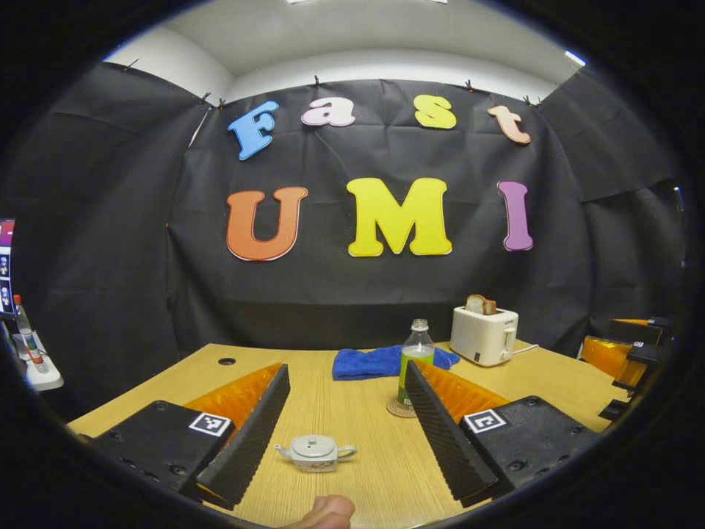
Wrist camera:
What is the direct line distance between the spot at pixel <215, 241> and the spot at pixel <446, 429>? I need it in m. Just the number.
0.890
Find the distance between the spot at pixel <446, 429> and the camera. I need it in m. Just the number.
0.068
Estimate depth: the spot at pixel <182, 375>. I need it in m. Just the number.
0.416
the camera and the spot at pixel <294, 170> more than 0.5 m apart?
yes
If you measured straight from the spot at pixel <182, 375> to the spot at pixel <372, 168> with a ruler, what would you get? I need it in m. Just the number.
0.937
What's the depth of the spot at pixel <215, 241> in this frame? I need it in m. Just the number.
0.753
Need depth of the spot at pixel <345, 306> from the camera. I need it in m. Just the number.
0.705
